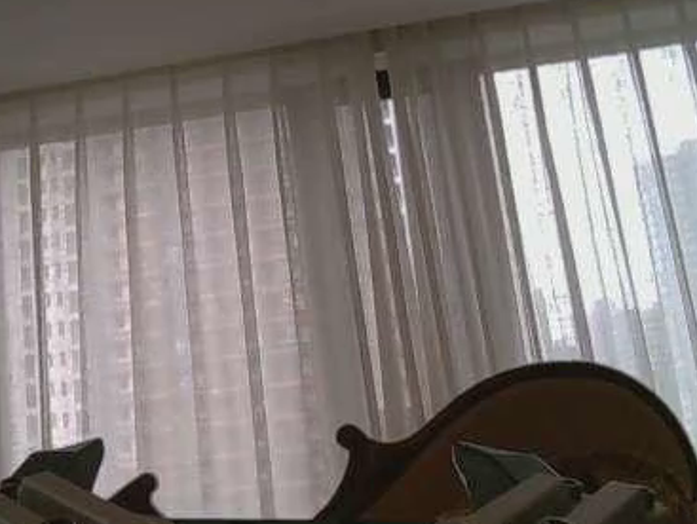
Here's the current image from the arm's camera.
Looking at this photo, what's the depth of pixel <57, 289>?
Answer:
It's roughly 261 centimetres from the lens.
depth from camera for pixel <614, 124>
Answer:
It's about 270 centimetres away.
is the camera less than 400 centimetres away from pixel <390, 297>
Answer:
yes
Now find how far pixel <390, 297> is from pixel <61, 414>.
Answer:
Roughly 123 centimetres in a straight line.
How far does pixel <310, 498> lie from the point of view of this shot?
Answer:
Around 243 centimetres.
Could you estimate how far pixel <50, 2> is from the camera?
Answer:
Maybe 208 centimetres.
